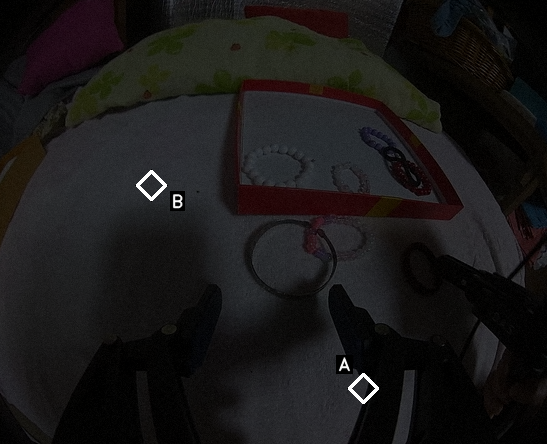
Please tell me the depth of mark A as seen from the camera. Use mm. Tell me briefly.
I'd estimate 101 mm.
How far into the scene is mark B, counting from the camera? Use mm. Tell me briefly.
I'd say 175 mm.
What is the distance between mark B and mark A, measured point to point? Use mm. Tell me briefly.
My estimate is 244 mm.
